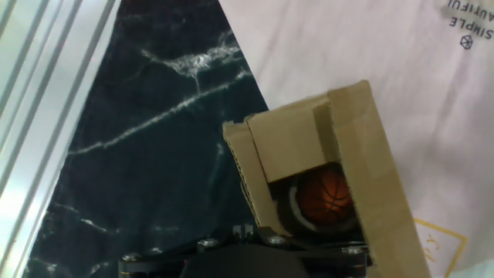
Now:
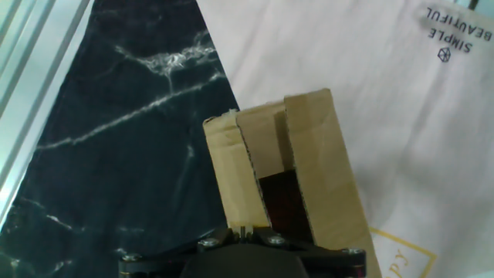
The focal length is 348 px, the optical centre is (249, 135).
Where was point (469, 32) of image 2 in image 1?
[490, 19]
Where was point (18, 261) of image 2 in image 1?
[55, 266]
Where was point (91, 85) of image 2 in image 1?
[119, 89]
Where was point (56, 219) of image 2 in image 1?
[91, 223]
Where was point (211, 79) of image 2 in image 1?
[237, 77]
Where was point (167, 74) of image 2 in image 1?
[194, 75]
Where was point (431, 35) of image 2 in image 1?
[452, 24]
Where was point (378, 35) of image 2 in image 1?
[400, 26]
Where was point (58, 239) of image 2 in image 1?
[94, 242]
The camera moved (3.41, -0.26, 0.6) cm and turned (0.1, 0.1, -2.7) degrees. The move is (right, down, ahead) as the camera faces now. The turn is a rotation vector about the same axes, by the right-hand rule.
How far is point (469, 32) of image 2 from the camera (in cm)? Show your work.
Same point in image 1: (490, 19)
Lens distortion: small
With the camera's turn undone = (490, 19) rotated by (-0.1, -0.1, 2.7) degrees = (494, 31)
Disparity in x = 494 − 469 = 25 px
Pixels from centre = 494 − 249 = 245 px
Depth = (focal length × move right − pixels from centre × move ahead) / disparity = (348 × 3.41 − 245 × 0.6) / 25 = (1186.68 − 147) / 25 = 1039.68 / 25 = 41.6 cm
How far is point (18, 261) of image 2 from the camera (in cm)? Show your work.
Same point in image 1: (55, 266)
Lens distortion: small
With the camera's turn undone = (55, 266) rotated by (-0.1, -0.1, 2.7) degrees = (48, 258)
Disparity in x = 48 − 18 = 30 px
Pixels from centre = 48 − 249 = -201 px
Depth = (focal length × move right − pixels from centre × move ahead) / disparity = (348 × 3.41 − (-201) × 0.6) / 30 = (1186.68 − (-120.6)) / 30 = 1307.28 / 30 = 43.6 cm
